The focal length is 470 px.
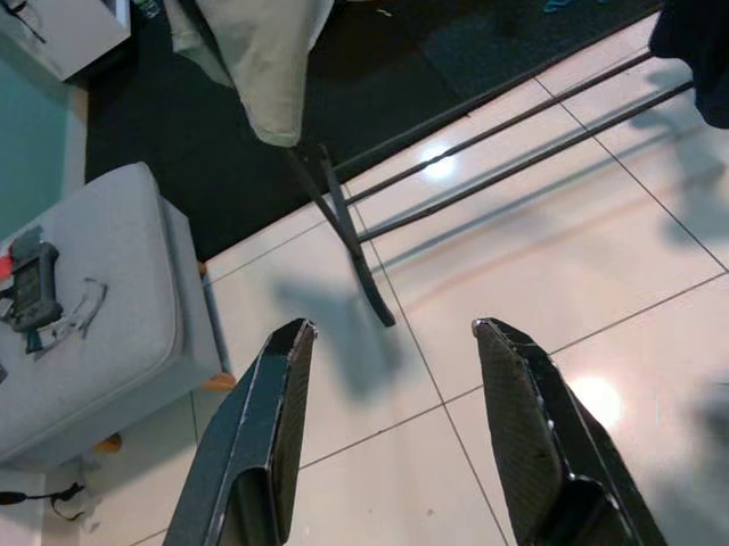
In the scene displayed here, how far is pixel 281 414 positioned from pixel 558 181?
1.06 meters

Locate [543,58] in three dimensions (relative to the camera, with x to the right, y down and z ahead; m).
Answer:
(0.454, -0.545, 1.196)

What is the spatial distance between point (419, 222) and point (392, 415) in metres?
0.45

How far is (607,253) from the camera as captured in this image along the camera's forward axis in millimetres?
912

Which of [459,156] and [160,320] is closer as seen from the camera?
[160,320]

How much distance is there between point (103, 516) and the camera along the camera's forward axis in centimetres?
107.2

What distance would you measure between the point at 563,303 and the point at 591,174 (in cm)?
30.4

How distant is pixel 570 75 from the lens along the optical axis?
1.14m

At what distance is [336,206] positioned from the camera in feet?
3.38

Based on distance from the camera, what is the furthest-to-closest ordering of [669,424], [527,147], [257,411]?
[527,147], [669,424], [257,411]

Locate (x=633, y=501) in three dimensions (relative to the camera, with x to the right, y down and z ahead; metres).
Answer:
(0.038, 0.033, 0.065)

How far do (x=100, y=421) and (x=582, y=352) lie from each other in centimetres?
91.1

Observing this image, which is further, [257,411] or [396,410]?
[396,410]

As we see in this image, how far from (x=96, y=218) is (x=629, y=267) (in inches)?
42.46

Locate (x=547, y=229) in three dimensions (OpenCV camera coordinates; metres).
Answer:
(0.377, -0.084, 0.976)

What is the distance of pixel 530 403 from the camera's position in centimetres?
8.0

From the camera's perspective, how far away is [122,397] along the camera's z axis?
2.723 ft

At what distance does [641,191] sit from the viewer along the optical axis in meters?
0.94

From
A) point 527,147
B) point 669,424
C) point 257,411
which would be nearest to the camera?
point 257,411

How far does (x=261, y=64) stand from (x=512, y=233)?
0.71m

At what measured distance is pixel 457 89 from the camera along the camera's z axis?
1257 millimetres

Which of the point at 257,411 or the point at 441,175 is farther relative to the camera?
the point at 441,175

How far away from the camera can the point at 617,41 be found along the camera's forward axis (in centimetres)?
113.4
